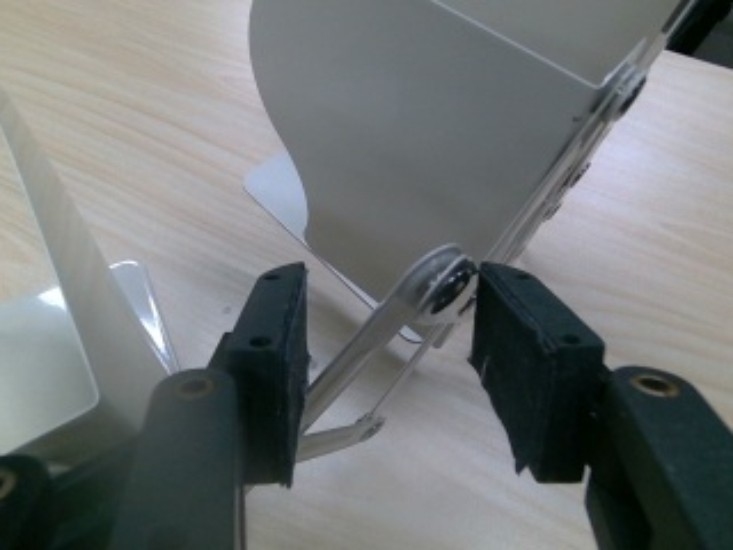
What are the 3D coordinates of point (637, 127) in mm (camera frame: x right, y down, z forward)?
(175, -95, 326)

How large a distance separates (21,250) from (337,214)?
0.16 metres

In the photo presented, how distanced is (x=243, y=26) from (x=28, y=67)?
5.56 inches

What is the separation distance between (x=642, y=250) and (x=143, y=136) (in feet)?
0.95

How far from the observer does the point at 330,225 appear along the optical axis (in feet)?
0.74

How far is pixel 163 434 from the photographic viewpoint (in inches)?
2.38

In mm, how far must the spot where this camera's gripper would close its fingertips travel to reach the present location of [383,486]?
120

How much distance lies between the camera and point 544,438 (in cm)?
7.9

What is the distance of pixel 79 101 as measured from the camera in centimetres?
29.5

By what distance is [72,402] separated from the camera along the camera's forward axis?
0.681 feet

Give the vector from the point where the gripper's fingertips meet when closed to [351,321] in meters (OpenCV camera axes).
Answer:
(-0.012, 0.016, 0.125)

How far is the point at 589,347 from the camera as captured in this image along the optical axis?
7.5 cm

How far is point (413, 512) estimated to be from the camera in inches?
7.82

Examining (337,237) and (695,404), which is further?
(337,237)

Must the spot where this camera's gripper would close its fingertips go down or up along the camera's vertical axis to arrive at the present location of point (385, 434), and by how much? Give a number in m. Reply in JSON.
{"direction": "down", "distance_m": 0.062}

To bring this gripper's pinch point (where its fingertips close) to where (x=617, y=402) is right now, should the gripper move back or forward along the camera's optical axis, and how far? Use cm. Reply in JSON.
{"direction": "back", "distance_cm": 4.2}

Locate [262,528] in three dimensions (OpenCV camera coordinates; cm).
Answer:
(-4.0, 9.8, 19.0)

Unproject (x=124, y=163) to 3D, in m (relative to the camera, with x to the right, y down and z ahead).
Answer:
(-0.136, -0.063, 0.274)

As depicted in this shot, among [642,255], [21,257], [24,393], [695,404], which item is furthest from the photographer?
[642,255]

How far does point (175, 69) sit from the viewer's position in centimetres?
31.6

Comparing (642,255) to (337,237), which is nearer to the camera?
(337,237)

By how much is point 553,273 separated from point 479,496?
4.71 inches

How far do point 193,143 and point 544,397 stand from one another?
0.26m

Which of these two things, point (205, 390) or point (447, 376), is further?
point (447, 376)

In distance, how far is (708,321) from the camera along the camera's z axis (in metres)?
0.26

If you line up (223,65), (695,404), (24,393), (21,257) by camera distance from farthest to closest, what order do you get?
(223,65)
(21,257)
(24,393)
(695,404)

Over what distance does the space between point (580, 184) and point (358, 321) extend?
0.527 feet
